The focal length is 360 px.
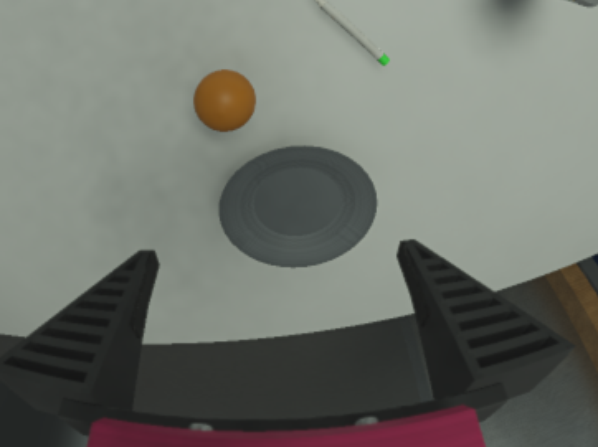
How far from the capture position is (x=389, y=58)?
31.3 cm

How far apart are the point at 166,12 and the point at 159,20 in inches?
0.40

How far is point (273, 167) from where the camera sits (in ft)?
1.25

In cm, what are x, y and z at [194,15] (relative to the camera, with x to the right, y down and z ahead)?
(-9.2, -18.3, 27.6)

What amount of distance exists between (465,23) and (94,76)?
377 millimetres

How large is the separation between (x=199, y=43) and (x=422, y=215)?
338mm

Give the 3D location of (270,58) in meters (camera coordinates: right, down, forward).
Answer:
(-0.026, -0.151, 0.310)

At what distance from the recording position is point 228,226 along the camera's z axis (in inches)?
16.48

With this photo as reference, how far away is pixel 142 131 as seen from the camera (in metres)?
0.35

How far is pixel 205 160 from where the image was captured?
14.96 inches

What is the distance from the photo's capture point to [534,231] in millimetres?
513

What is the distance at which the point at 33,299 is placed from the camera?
554 millimetres

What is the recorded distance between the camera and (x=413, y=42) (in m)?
0.31
